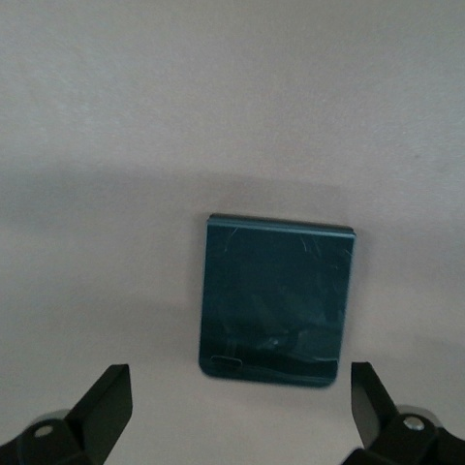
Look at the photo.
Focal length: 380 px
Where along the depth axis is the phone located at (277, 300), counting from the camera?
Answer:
From the viewpoint of this photo, the phone located at (277, 300) is 18.1 centimeters away.
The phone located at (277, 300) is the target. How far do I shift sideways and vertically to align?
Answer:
Getting the TCP in line with the phone located at (277, 300) takes 1.7 centimeters right and 2.5 centimeters up.
